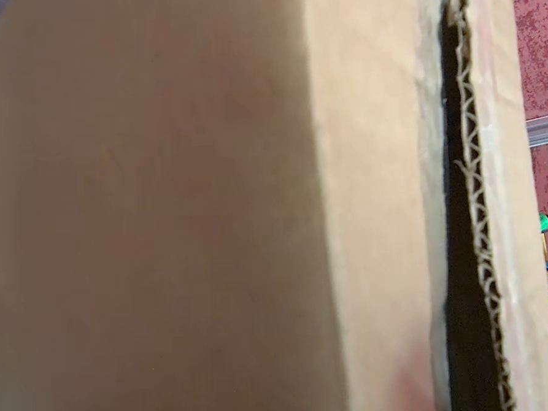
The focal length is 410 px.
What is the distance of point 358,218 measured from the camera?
59mm

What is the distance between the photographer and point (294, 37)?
0.170ft

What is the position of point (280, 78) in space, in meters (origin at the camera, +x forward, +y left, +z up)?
(0.053, -0.001, 0.015)

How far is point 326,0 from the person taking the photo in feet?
0.180

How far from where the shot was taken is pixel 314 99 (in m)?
0.053

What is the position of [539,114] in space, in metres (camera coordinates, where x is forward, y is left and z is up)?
(0.736, -0.443, 0.141)

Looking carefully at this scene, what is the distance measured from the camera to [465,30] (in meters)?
0.091

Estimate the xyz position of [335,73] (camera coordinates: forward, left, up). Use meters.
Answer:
(0.056, -0.008, 0.016)

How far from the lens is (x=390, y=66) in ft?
0.220

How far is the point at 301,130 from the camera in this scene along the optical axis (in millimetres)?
53

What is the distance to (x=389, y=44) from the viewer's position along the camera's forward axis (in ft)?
0.220

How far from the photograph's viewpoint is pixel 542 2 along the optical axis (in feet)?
1.779
